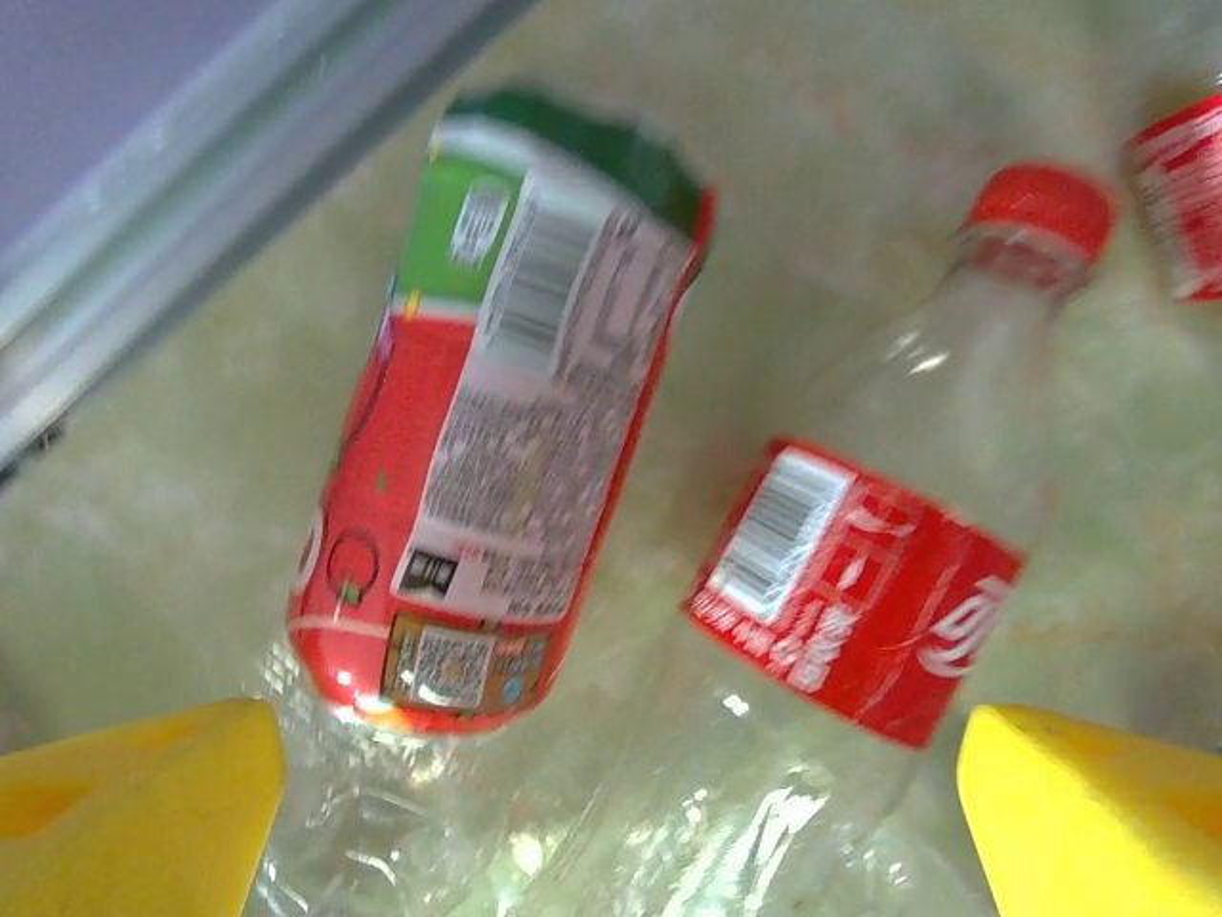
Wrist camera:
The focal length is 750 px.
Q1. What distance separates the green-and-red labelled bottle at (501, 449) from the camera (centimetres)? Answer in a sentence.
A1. The camera sees the green-and-red labelled bottle at (501, 449) at a depth of 13.8 cm.

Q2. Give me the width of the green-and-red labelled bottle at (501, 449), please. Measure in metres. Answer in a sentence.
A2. Edge to edge, the green-and-red labelled bottle at (501, 449) spans 0.055 m.

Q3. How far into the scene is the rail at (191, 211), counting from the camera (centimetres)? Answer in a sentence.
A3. The distance between the lens and the rail at (191, 211) is 19.5 cm.

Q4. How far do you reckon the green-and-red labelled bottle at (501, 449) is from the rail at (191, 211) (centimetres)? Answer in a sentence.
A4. The direct distance between the green-and-red labelled bottle at (501, 449) and the rail at (191, 211) works out to 12.3 cm.

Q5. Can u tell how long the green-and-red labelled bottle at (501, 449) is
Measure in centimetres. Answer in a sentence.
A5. A ruler laid along the green-and-red labelled bottle at (501, 449) would read about 11.8 cm.

